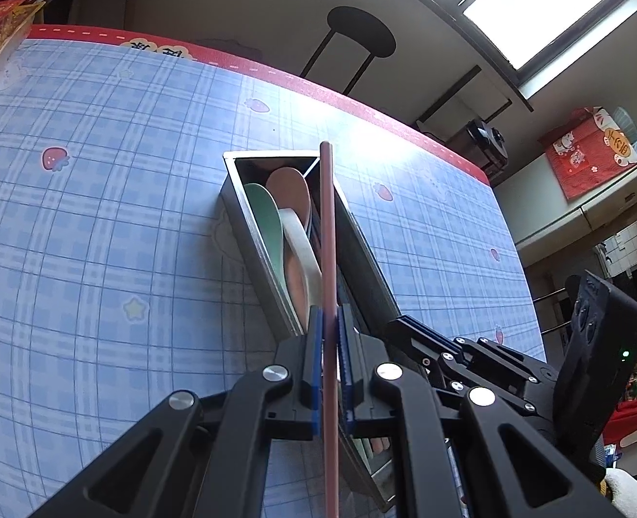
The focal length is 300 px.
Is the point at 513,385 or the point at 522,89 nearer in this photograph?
the point at 513,385

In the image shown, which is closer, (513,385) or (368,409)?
(368,409)

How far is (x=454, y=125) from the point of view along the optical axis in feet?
4.54

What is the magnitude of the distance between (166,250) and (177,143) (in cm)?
10.3

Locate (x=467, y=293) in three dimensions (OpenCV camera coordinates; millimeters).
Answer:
(201, 49, 369)

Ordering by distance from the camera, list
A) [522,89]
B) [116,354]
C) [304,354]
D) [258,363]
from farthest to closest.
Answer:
[522,89] → [258,363] → [116,354] → [304,354]

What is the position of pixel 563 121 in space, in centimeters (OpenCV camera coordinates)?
(156.4, -85.8, 127.7)

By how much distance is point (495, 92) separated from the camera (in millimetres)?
1156

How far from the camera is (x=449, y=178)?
485mm

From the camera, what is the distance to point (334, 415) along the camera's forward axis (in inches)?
4.58

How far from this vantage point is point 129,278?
0.568 feet

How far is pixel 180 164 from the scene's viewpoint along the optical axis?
22.7cm

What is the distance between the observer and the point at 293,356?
0.09m

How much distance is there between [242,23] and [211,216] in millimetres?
978

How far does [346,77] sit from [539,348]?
1.15m

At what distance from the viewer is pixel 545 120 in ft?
4.25

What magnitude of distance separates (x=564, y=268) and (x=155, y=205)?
2.51 metres

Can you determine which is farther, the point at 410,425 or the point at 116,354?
the point at 116,354

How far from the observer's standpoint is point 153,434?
0.176 feet

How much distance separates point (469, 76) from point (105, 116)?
144.1 centimetres

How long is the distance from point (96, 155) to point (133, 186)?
4.8 cm

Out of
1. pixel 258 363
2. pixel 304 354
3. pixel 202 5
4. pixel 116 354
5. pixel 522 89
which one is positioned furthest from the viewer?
pixel 522 89

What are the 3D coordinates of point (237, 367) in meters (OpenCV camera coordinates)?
(-0.055, 0.074, 0.190)
